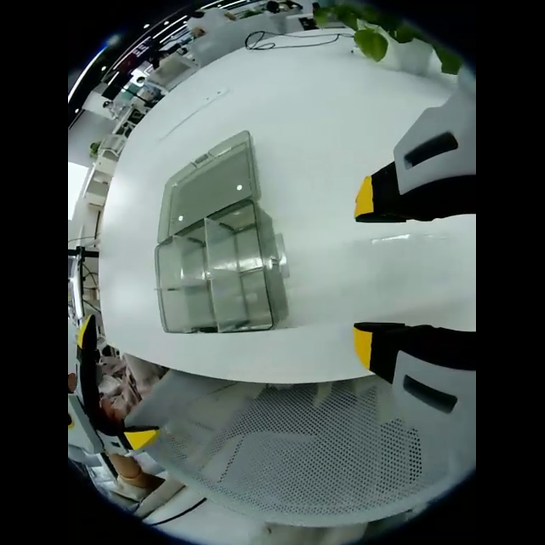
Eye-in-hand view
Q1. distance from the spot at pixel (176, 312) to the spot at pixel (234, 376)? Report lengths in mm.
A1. The Euclidean distance from the spot at pixel (176, 312) to the spot at pixel (234, 376) measures 116 millimetres.

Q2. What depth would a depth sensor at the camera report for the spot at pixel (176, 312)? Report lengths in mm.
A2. The distance between the lens and the spot at pixel (176, 312) is 214 millimetres.

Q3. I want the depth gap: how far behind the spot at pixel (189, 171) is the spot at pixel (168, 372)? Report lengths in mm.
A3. How much farther the spot at pixel (168, 372) is than the spot at pixel (189, 171) from the camera: 48 millimetres.

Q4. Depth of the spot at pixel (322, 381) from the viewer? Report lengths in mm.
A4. The spot at pixel (322, 381) is at a depth of 164 millimetres.

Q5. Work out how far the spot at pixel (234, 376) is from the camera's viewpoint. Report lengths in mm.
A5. From the viewpoint of this photo, the spot at pixel (234, 376) is 205 millimetres away.

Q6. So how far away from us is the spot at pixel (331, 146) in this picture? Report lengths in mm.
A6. From the viewpoint of this photo, the spot at pixel (331, 146) is 168 millimetres away.

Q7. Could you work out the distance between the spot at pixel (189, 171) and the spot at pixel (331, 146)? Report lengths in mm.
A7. A string stretched from the spot at pixel (189, 171) to the spot at pixel (331, 146) would measure 199 millimetres.

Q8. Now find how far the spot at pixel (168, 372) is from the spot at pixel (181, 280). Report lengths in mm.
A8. The direct distance between the spot at pixel (181, 280) and the spot at pixel (168, 372) works out to 195 millimetres.

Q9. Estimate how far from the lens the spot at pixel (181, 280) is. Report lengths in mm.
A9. As far as I can tell, the spot at pixel (181, 280) is 237 millimetres from the camera.

